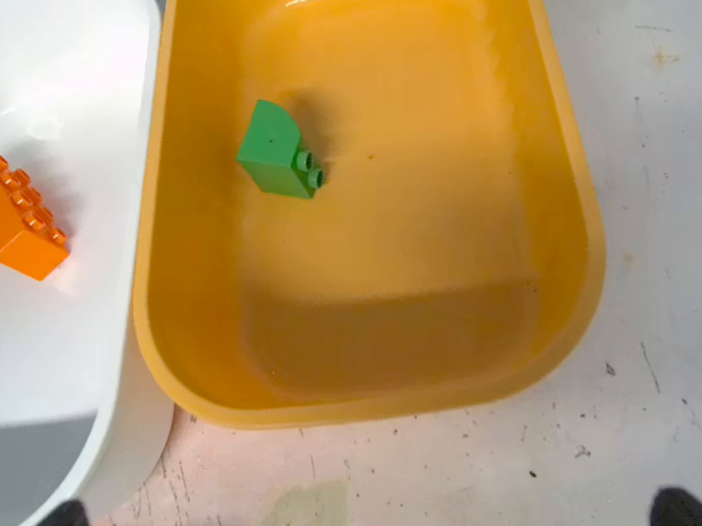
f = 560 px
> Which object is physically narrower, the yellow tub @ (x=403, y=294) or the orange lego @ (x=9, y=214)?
orange lego
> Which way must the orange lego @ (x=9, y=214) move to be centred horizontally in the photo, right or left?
right
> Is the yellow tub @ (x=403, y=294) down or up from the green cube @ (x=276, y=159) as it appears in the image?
down
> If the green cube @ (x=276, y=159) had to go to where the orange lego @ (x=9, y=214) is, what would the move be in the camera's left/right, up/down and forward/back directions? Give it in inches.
left by 5.2, down by 0.9, forward by 0.6
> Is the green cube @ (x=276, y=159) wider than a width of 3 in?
No
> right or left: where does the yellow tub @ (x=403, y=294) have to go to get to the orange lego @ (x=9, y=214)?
left
